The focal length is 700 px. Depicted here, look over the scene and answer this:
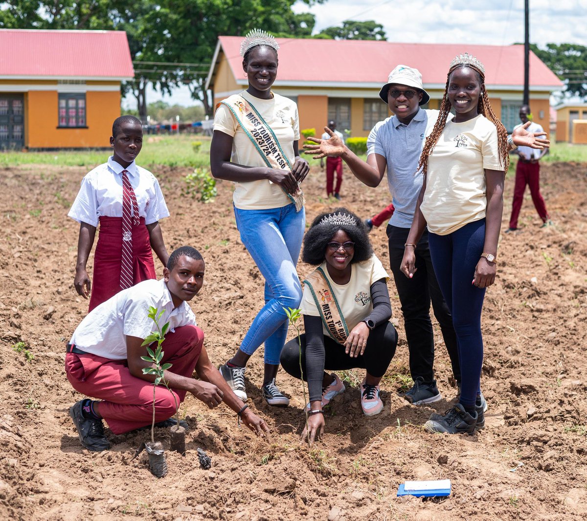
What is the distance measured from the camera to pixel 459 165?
3.82 meters

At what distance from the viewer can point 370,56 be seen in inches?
1190

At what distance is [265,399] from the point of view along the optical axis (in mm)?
4551

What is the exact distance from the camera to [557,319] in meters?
6.29

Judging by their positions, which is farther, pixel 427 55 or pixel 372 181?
pixel 427 55

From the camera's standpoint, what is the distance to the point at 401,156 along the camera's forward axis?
4.35 m

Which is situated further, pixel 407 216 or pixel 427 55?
pixel 427 55

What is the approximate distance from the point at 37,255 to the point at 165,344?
510 cm

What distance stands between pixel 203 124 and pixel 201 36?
191 inches

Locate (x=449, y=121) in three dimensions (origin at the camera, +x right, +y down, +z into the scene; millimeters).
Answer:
(881, -784, 3977)

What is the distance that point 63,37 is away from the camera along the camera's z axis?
27.4 meters

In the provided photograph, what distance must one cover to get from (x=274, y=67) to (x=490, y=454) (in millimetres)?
2512

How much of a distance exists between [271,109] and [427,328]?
172 cm

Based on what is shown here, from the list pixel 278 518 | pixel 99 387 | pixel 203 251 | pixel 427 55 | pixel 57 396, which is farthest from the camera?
pixel 427 55

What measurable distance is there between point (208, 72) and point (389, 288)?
1387 inches

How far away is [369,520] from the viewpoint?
318 cm

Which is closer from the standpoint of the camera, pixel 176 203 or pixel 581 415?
pixel 581 415

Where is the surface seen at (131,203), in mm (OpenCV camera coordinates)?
(-997, -353, 4324)

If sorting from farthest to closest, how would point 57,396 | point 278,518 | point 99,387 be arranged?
point 57,396, point 99,387, point 278,518

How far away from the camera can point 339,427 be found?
4.37 meters

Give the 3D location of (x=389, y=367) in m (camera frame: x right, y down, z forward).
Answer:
(0.71, 0.80, 5.26)

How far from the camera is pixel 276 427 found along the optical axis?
4.21m

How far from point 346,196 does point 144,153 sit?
1053 cm
